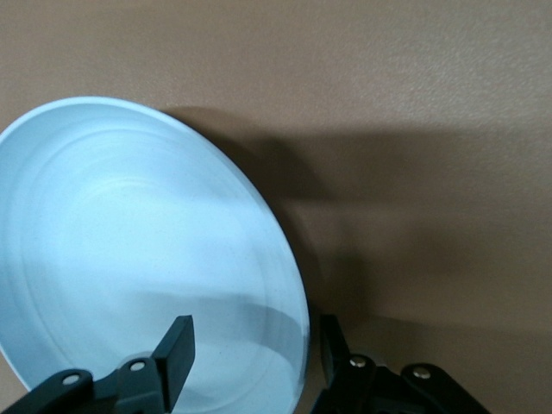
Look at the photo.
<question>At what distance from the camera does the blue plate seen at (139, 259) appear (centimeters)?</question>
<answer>Around 19 cm</answer>
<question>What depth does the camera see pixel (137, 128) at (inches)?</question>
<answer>Around 6 in</answer>
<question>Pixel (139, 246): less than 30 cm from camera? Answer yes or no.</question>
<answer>Yes</answer>
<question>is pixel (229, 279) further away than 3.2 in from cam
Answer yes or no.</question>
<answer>Yes</answer>
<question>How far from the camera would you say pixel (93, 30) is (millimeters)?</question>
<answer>Around 171 mm</answer>
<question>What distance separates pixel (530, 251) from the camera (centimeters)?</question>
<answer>Around 12 cm</answer>
